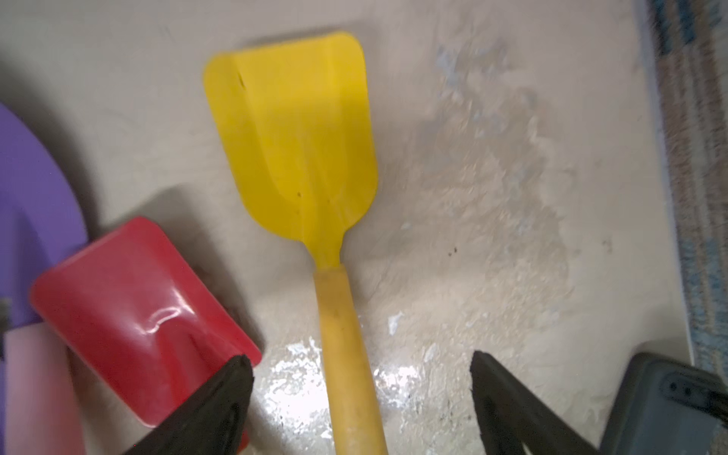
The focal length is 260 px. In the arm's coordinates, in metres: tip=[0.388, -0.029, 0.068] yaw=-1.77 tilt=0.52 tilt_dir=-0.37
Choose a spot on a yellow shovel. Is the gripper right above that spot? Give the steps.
Yellow shovel: pixel (291, 138)
Going straight down, the gripper lands at: (354, 338)
Error right in the picture ≈ -0.035 m
Error up in the picture ≈ 0.096 m
Picture right, in the arm's axes = (cos(yaw), sin(yaw)) = (cos(-1.77), sin(-1.77)) = (-0.198, -0.980)
Picture up, in the arm's axes = (-sin(yaw), cos(yaw)) = (0.980, -0.198)
Move = error right × picture right + error up × picture up = -0.035 × (-0.198, -0.980) + 0.096 × (0.980, -0.198) = (0.101, 0.015) m
Goal = tip + move = (0.388, -0.029) + (0.101, 0.015) = (0.489, -0.014) m
Distance to move = √(0.101² + 0.015²) = 0.102 m
Lined up (within 0.02 m)? 0.102 ≥ 0.02, so no
